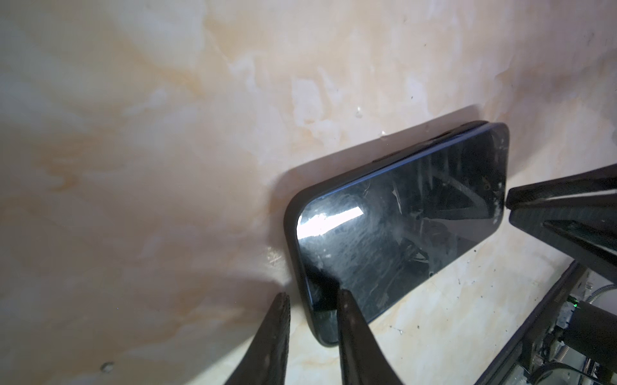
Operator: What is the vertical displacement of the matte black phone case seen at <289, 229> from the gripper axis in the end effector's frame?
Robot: 3.5cm up.
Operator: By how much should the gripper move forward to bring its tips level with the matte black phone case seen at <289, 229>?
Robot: About 0.7cm.
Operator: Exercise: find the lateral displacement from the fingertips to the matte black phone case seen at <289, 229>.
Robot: 0.8cm left.
